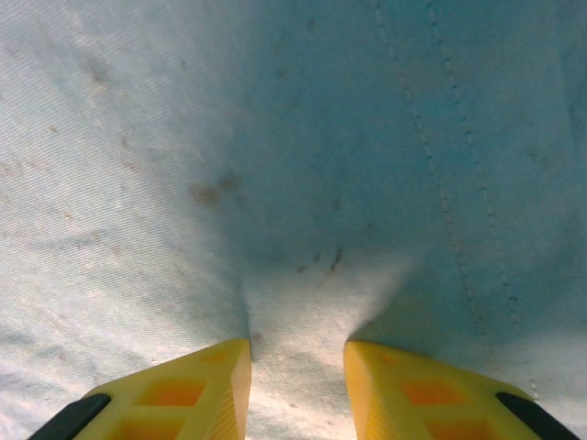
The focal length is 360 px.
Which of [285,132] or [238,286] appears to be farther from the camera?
[238,286]

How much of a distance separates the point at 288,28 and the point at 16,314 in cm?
13.1

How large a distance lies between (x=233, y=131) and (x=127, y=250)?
4.7cm

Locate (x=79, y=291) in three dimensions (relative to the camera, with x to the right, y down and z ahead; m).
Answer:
(-0.065, 0.020, 0.107)

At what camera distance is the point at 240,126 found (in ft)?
0.23

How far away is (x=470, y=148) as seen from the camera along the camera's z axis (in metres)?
0.06

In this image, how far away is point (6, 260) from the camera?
0.359ft

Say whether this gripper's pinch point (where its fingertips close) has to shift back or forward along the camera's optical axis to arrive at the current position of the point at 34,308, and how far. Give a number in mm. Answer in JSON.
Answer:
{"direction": "forward", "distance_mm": 25}

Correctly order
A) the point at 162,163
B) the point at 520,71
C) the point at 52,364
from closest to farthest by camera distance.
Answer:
the point at 520,71 < the point at 162,163 < the point at 52,364

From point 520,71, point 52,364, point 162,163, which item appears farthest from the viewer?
point 52,364

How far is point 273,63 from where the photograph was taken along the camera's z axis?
0.06 meters

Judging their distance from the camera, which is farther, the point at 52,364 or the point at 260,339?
the point at 52,364

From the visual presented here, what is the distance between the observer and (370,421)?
7.2 cm

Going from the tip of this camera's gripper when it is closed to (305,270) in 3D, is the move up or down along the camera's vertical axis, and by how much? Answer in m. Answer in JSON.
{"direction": "up", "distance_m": 0.024}

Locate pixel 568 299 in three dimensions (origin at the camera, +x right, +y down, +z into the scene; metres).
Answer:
(0.053, 0.015, 0.068)

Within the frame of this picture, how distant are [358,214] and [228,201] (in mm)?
28

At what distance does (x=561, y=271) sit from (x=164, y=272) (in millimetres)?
88

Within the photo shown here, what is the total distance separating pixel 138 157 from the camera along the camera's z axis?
78 mm

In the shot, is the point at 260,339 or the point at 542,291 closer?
the point at 542,291

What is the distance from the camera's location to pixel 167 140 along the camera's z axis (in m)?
0.07

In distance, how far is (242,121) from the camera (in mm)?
68

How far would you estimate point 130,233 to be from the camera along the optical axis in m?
0.09

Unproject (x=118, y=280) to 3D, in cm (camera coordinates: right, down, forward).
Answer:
(-4.9, 1.6, 10.0)

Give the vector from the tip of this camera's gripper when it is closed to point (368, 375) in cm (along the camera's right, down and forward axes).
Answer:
(1.3, -0.4, -2.1)

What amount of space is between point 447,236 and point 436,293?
1.4cm

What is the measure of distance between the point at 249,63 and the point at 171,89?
17 millimetres

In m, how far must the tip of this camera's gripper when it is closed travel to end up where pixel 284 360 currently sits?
0.007
